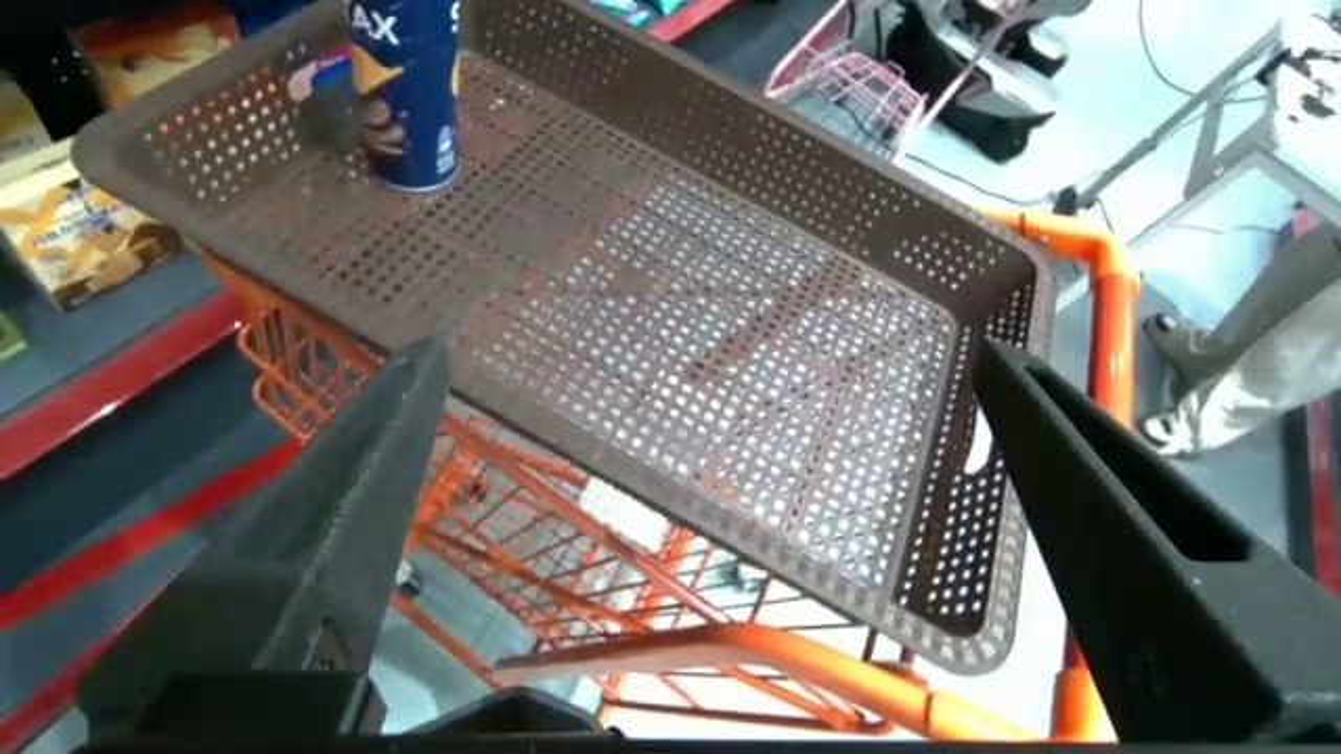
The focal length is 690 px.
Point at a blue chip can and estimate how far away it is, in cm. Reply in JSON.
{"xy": [411, 112], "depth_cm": 44.5}
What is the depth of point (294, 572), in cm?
7.4
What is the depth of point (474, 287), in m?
0.478
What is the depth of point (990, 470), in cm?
41.5
